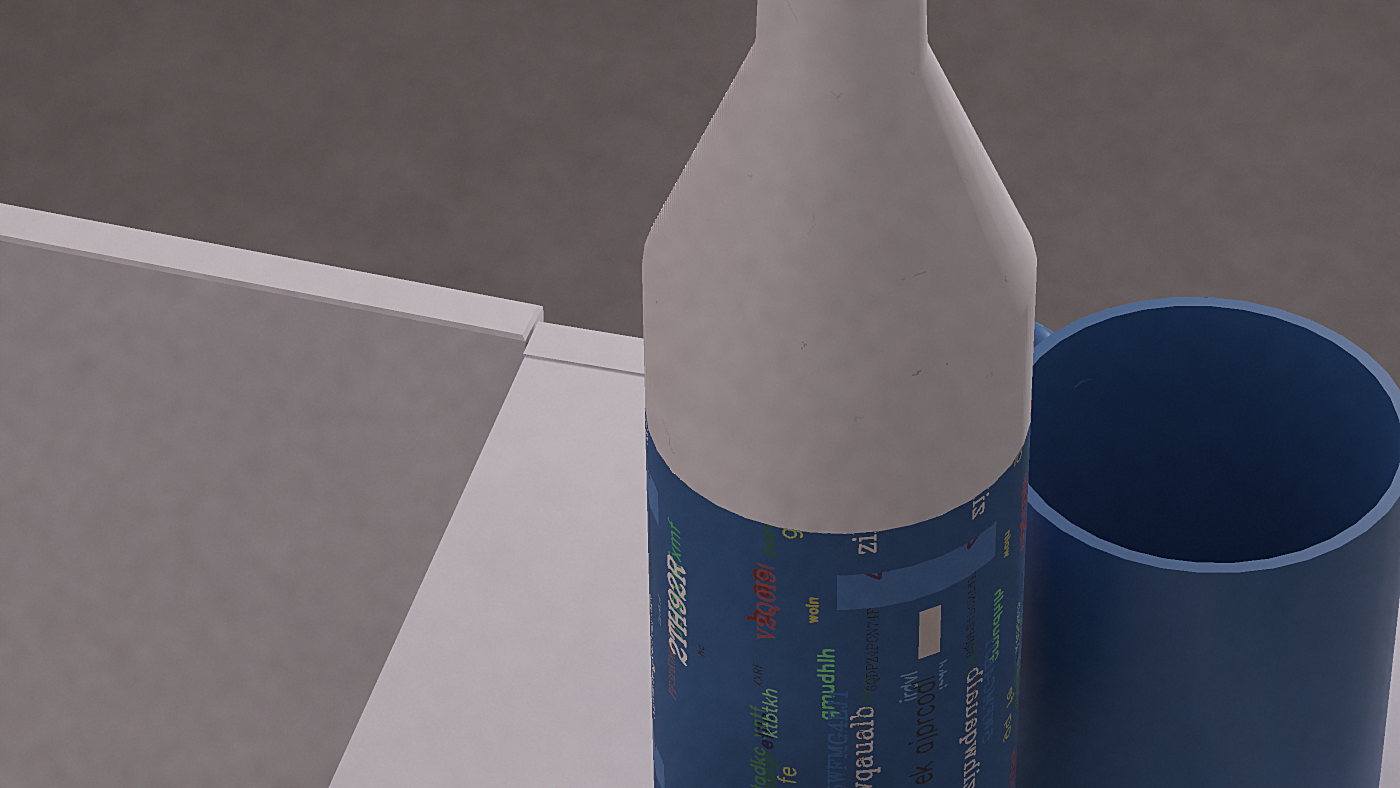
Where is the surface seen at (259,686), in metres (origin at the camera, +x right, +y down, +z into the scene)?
(-0.119, 0.079, 1.342)

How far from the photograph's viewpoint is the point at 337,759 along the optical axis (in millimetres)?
1352

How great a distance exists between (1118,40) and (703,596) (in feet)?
6.992

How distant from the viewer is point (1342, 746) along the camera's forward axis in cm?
106.7

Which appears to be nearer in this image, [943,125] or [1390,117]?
[943,125]

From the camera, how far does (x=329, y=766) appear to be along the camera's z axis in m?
1.354

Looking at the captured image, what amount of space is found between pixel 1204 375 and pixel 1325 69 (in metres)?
1.985

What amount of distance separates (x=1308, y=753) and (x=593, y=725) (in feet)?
0.550

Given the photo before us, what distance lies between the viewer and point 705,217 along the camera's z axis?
0.934 metres

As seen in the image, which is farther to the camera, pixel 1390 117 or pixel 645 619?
pixel 1390 117

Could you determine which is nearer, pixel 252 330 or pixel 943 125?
pixel 943 125

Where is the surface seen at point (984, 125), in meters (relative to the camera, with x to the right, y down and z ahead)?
(0.172, -0.162, 3.014)

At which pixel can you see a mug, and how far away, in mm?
(1208,482), 1116 mm

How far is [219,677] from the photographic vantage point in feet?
4.413

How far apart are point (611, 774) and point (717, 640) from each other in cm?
14.0

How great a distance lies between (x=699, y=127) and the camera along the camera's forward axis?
9.893 ft

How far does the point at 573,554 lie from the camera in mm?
1171

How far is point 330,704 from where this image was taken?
133.8cm
